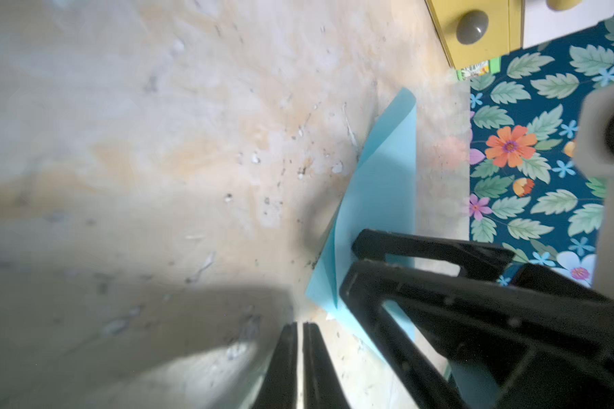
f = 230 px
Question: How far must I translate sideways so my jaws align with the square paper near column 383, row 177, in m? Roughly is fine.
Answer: Something like 0.05 m right.

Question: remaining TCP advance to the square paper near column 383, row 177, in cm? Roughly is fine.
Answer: 7 cm or so.

